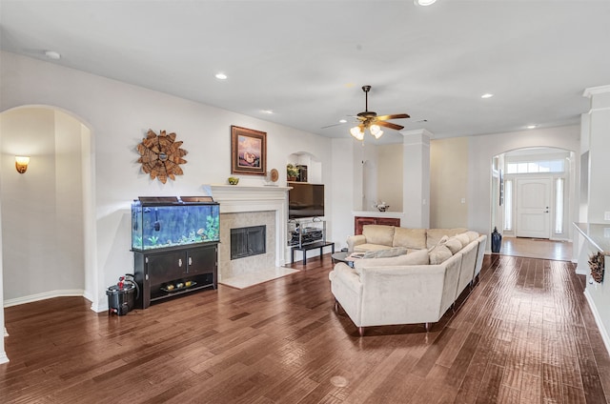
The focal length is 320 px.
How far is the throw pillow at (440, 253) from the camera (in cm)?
357.4
